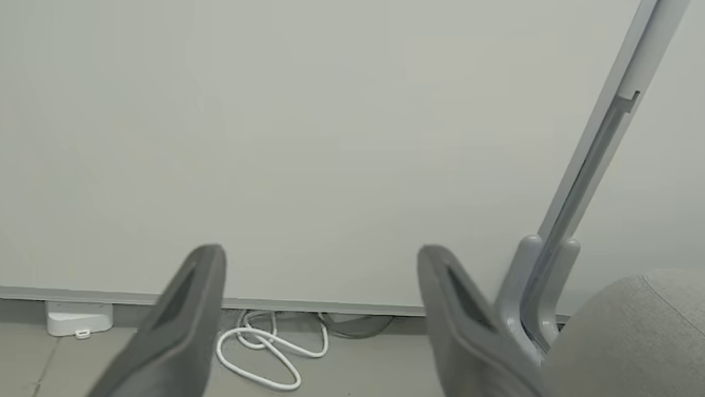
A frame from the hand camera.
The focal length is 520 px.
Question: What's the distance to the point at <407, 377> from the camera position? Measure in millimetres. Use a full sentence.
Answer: In this image, the depth of the point at <407, 377> is roughly 844 mm.

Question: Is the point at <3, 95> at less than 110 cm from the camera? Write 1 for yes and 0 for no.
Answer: 1

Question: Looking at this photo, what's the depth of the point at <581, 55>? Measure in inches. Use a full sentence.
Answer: From the viewpoint of this photo, the point at <581, 55> is 29.3 in away.

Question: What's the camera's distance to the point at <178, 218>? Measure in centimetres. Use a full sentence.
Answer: The point at <178, 218> sits 71.4 cm from the camera.

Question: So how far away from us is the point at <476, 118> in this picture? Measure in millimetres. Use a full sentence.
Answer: The point at <476, 118> lies at roughly 752 mm from the camera.

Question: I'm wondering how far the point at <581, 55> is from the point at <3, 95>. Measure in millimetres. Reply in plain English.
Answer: Straight-line distance, the point at <3, 95> to the point at <581, 55>: 755 mm.

